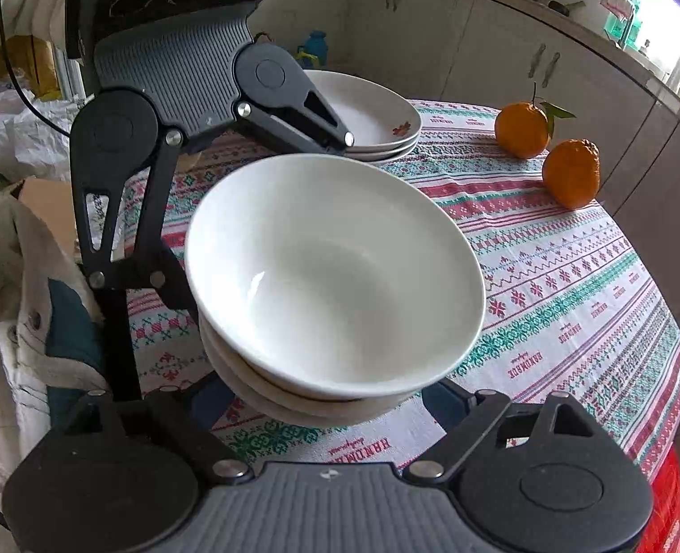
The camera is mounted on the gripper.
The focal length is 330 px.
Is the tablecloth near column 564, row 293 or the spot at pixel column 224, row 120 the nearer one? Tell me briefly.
The spot at pixel column 224, row 120 is closest.
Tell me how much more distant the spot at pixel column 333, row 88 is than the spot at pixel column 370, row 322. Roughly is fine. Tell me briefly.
0.21 m behind.
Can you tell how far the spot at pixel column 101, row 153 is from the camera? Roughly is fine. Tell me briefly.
The camera is 0.11 m from the spot at pixel column 101, row 153.
